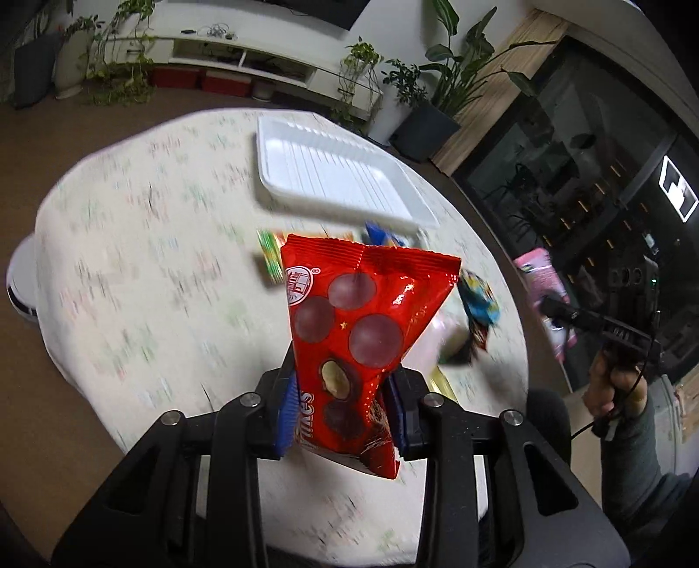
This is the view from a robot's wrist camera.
Q1. Is the gap between the camera and the surface at (380, 499) smaller than 10 inches?
A1. yes

Q2. Is the gap between the camera and the red chocolate-ball bag at pixel (358, 323) smaller than 1 inch?
A2. no

Q3. Is the gap between the camera and the surface at (150, 392) smaller than 3.9 inches?
A3. no

Q4. Is the gap between the camera and the surface at (288, 98) smaller than 30 inches?
A4. no

Q5. Is the gap between the camera and the surface at (488, 124) smaller than 30 inches?
A5. no

Q6. Is the gap between the camera and the surface at (489, 139) smaller than 50 inches?
A6. no

Q7. In terms of depth, which comes first from the camera: the surface at (109, 270) or the surface at (364, 452)?
A7. surface at (364, 452)

Q8. Estimate, in the real 3D scene, the distance from the red chocolate-ball bag at pixel (358, 323) to the surface at (488, 124). In inches, please.
A8. 115

